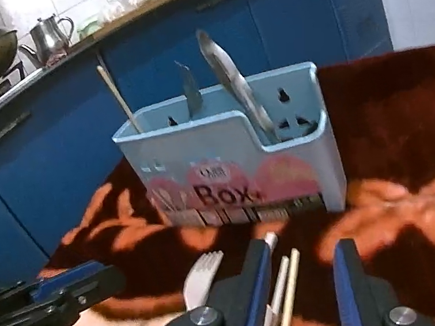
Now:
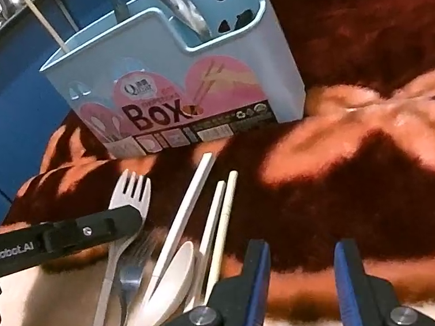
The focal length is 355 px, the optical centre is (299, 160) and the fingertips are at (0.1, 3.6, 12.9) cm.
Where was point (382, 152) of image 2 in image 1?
[414, 241]
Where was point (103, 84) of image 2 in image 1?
[179, 165]
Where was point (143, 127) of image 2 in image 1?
[209, 203]
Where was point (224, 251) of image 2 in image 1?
[292, 314]
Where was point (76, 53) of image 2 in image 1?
[158, 135]
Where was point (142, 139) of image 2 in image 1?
[205, 213]
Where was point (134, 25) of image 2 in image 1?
[220, 122]
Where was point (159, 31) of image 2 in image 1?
[241, 131]
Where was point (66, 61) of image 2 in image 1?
[145, 140]
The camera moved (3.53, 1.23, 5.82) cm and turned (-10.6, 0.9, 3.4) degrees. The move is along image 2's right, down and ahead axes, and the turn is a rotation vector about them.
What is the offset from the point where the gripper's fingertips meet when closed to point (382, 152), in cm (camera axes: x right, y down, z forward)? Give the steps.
Same point in image 1: (414, 241)
Lens distortion: too large to triangulate
Depth by eye ~ 18.9 cm
Right of the camera = (x - centre x) * depth / focal length = (382 - 299) * 18.9 / 355 = 4.4 cm
Down from the camera = (y - centre y) * depth / focal length = (152 - 160) * 18.9 / 355 = -0.4 cm
Offset = (right, down, depth) - fingertips = (4.4, -0.4, 18.9) - (0.1, 3.6, 12.9) = (4.3, -4.0, 6.0) cm
Would the fingertips close on that exact spot? no
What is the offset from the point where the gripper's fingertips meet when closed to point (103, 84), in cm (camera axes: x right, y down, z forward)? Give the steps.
Same point in image 1: (179, 165)
Lens distortion: too large to triangulate
Depth by eye ~ 22.6 cm
Right of the camera ~ -14.2 cm
Down from the camera ~ -5.5 cm
Offset = (right, down, depth) - fingertips = (-14.2, -5.5, 22.6) - (0.1, 3.6, 12.9) = (-14.3, -9.1, 9.7) cm
Would the fingertips close on that exact spot? no
